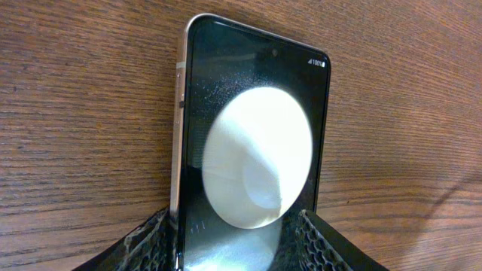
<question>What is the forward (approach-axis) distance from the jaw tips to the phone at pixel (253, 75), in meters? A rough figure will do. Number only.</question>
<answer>0.02</answer>
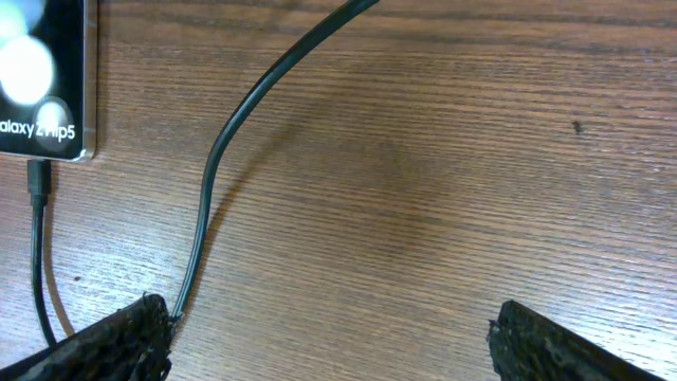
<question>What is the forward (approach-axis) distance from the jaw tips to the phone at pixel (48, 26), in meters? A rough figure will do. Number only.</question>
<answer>0.12</answer>
